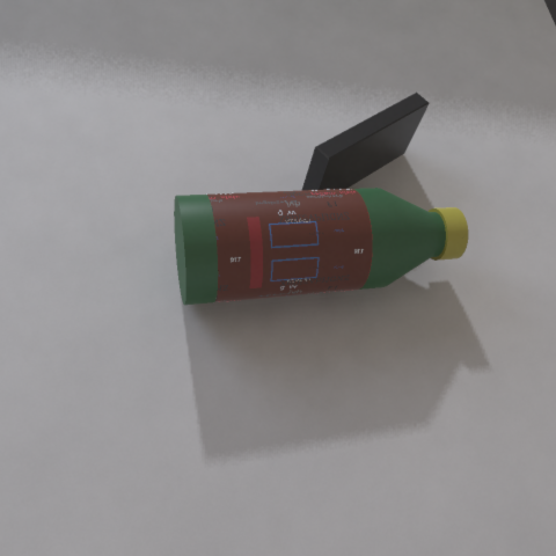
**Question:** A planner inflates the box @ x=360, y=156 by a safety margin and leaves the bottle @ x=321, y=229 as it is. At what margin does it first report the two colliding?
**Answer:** 14 mm.

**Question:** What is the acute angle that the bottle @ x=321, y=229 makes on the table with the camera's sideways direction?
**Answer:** 11 degrees.

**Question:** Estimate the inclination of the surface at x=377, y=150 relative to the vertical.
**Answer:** 0 degrees.

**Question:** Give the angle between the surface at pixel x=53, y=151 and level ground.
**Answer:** 0 degrees.

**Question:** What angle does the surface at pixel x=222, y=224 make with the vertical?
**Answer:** 81 degrees.

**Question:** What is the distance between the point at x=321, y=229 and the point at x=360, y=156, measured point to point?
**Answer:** 86 mm.

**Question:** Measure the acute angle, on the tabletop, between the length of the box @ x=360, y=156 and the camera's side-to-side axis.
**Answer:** 41 degrees.

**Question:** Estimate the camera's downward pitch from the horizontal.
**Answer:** 57 degrees.

